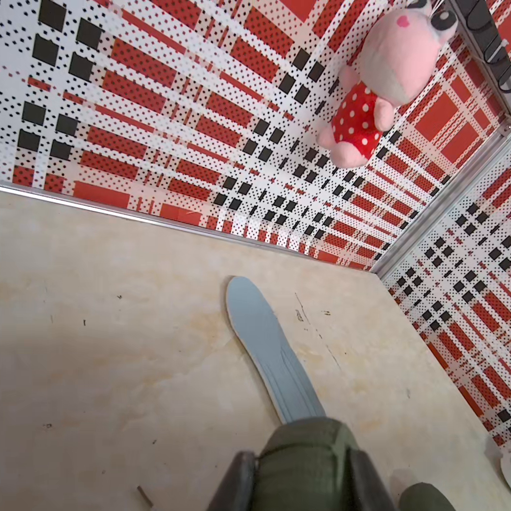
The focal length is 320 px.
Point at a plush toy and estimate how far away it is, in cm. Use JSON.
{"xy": [407, 37], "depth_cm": 37.5}
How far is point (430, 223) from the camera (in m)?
0.81
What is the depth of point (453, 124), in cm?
64.3
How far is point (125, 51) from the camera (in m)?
0.35
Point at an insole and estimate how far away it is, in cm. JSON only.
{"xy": [253, 319], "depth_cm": 44.9}
